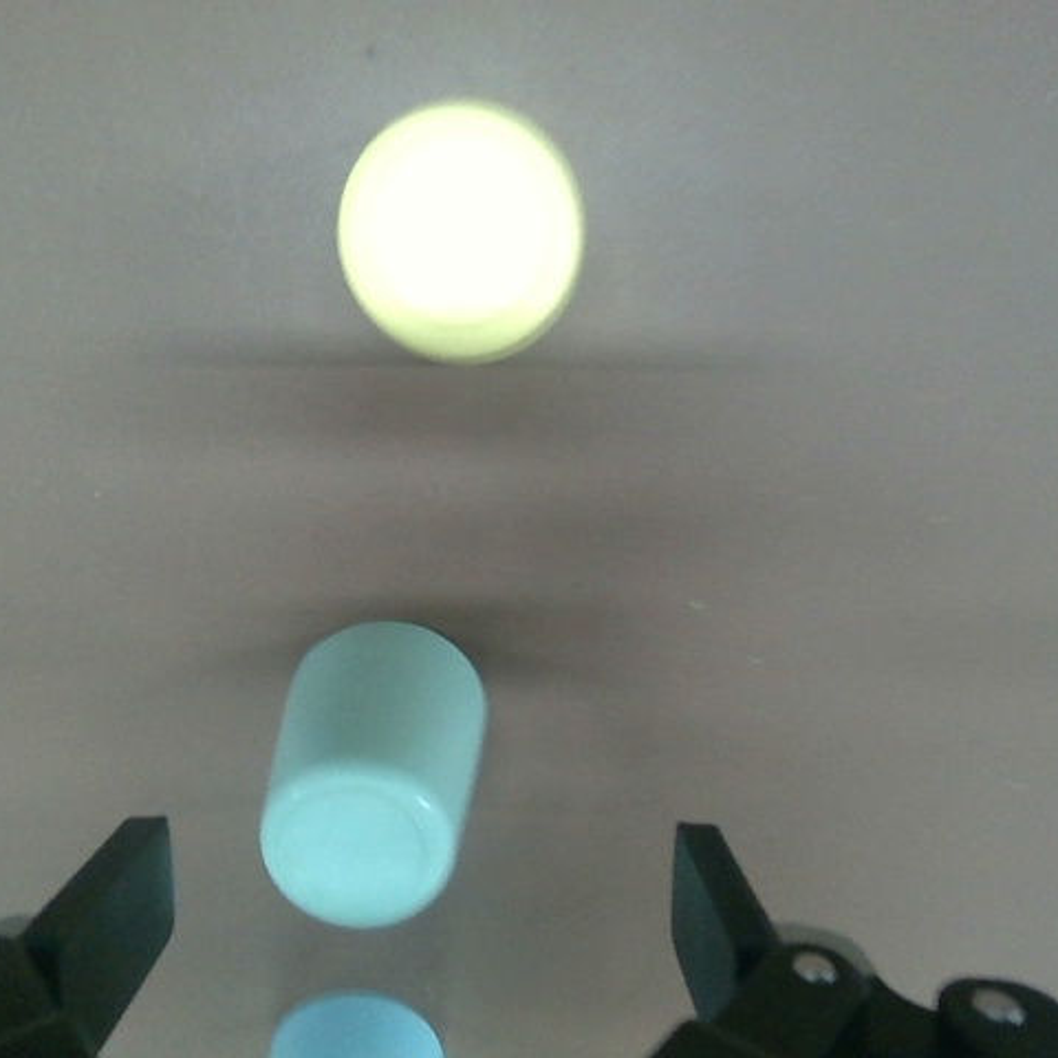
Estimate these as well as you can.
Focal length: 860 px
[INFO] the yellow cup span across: 5.8 cm
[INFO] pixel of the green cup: 373,772
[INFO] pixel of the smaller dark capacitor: no smaller dark capacitor in view
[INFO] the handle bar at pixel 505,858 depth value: no handle bar in this image
